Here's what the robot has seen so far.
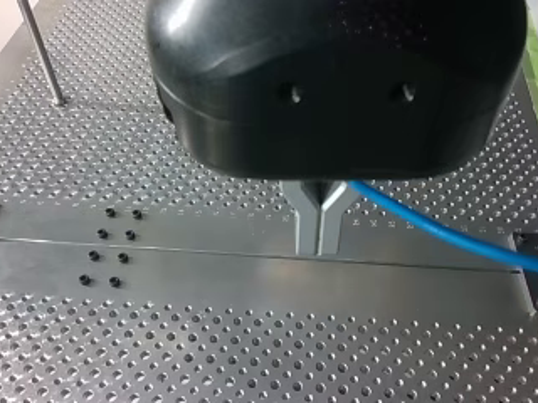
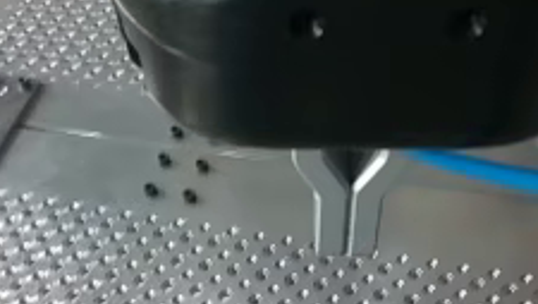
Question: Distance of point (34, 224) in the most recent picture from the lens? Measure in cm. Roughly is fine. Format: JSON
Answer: {"result_cm": 53}

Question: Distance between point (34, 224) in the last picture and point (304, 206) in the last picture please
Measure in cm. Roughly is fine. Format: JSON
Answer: {"result_cm": 19}

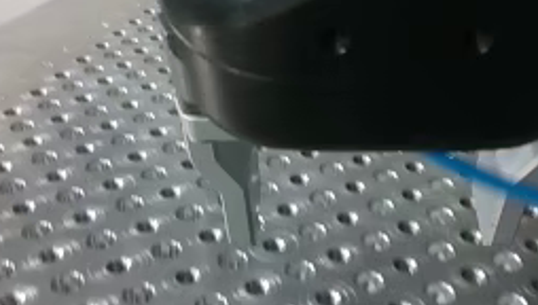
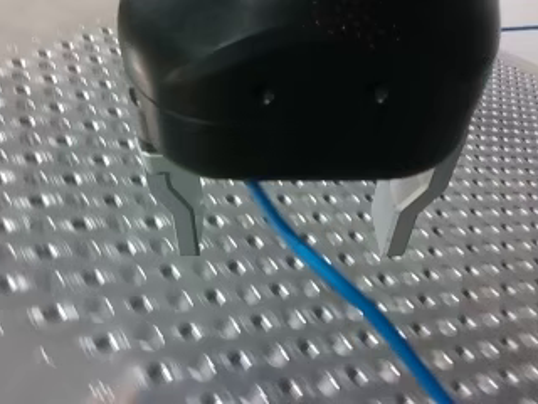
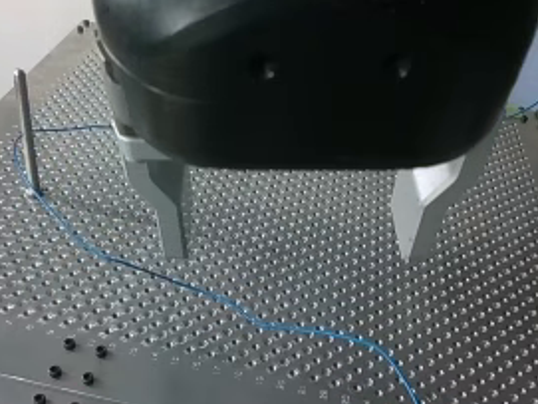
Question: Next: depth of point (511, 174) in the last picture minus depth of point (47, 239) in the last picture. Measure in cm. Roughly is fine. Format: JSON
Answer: {"result_cm": 24}

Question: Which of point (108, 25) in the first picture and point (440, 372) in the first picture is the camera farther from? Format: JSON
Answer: {"result": "point (108, 25) in the first picture"}

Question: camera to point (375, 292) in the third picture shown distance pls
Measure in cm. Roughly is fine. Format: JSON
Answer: {"result_cm": 18}

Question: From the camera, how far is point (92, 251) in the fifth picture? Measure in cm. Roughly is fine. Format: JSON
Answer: {"result_cm": 64}

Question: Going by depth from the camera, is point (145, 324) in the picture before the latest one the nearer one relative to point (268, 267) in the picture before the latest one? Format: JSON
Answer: {"result": true}

